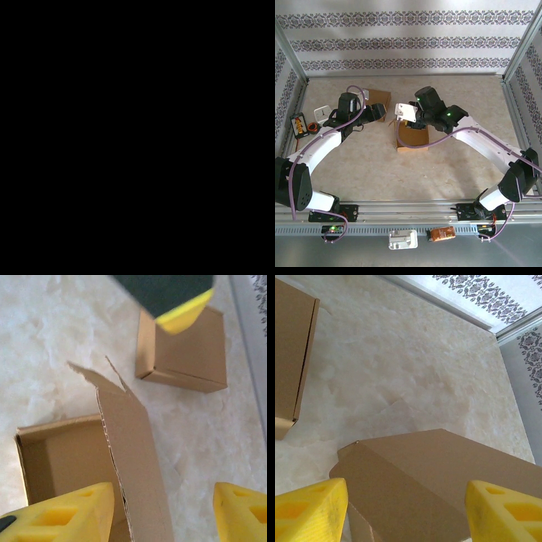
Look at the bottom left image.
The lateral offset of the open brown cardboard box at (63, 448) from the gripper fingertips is 12.9cm left.
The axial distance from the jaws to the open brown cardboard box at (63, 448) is 16.6cm.
